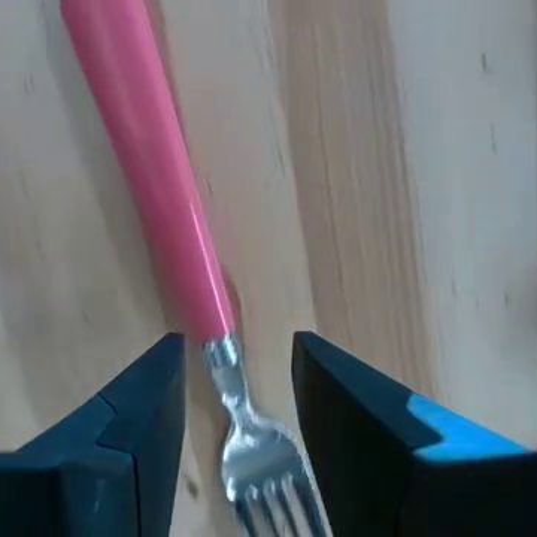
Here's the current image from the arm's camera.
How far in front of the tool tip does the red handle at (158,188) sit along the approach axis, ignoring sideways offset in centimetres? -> 3.0 cm.
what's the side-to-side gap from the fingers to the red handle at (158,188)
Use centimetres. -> 2.1 cm to the left.
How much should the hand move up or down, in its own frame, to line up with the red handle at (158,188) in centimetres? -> 3.1 cm up.
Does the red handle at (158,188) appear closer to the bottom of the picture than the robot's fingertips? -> No.
